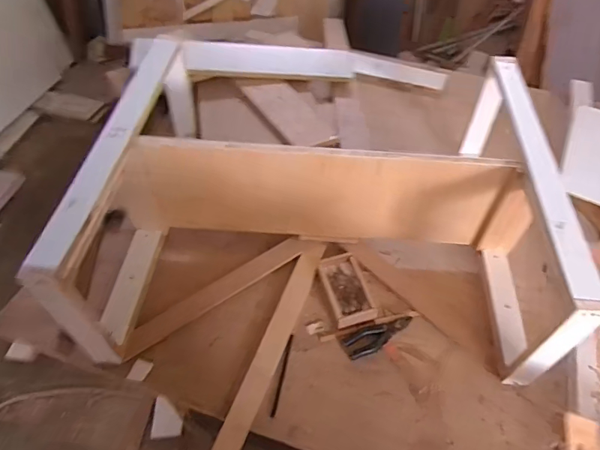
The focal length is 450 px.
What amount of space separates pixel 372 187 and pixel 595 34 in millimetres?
1992

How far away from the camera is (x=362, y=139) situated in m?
1.182

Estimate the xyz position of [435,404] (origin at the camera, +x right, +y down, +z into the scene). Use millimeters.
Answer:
(234, 310, 767)

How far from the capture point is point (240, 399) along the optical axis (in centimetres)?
76.8

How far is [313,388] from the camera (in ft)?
2.606

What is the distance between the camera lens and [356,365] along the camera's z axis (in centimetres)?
82.0

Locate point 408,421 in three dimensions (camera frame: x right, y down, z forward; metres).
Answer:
(0.184, 0.334, 0.756)

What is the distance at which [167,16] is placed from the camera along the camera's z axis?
1737 mm

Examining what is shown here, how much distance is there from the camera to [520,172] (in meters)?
0.773

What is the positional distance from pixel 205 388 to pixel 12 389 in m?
0.950

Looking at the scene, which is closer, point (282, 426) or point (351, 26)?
point (282, 426)

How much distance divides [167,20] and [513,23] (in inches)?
69.37

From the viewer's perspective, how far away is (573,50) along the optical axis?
2.123 metres

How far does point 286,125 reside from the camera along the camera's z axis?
111.3cm

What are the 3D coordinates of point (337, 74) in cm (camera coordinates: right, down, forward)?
(10.9, -43.5, 130.3)

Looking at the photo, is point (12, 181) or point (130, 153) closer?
point (130, 153)

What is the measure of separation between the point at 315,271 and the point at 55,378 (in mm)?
1037

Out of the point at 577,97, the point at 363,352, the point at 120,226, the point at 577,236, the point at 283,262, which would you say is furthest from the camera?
the point at 577,97

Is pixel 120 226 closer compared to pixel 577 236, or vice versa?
pixel 577 236

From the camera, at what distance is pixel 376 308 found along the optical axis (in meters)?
0.870

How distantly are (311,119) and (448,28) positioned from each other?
6.134 ft

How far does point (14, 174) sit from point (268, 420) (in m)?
1.738

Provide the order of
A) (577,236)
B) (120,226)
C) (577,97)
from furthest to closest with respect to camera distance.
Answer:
(577,97) > (120,226) > (577,236)
